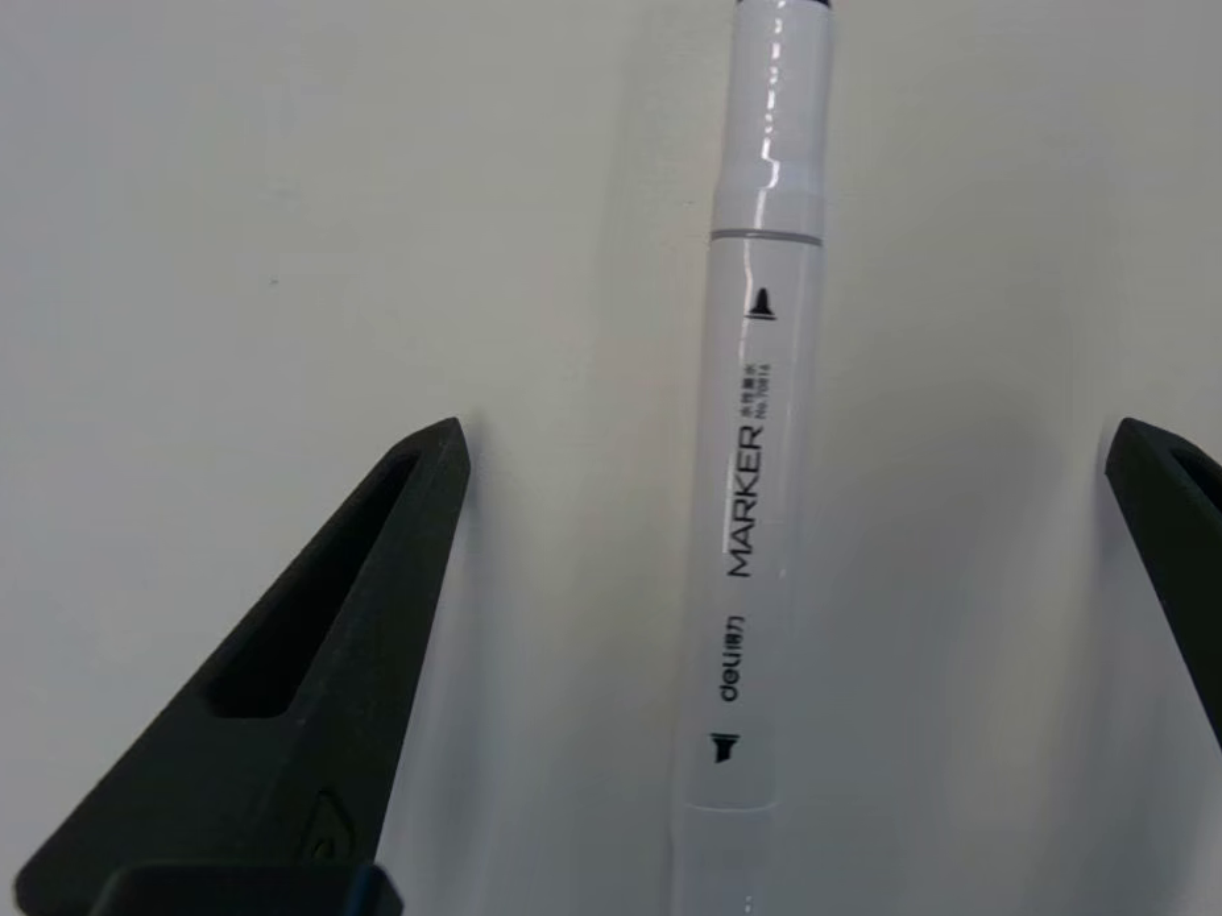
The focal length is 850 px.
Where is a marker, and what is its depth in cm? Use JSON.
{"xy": [766, 212], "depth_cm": 11.7}
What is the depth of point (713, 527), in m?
0.119
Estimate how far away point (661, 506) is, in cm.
13.4
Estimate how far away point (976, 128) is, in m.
0.129
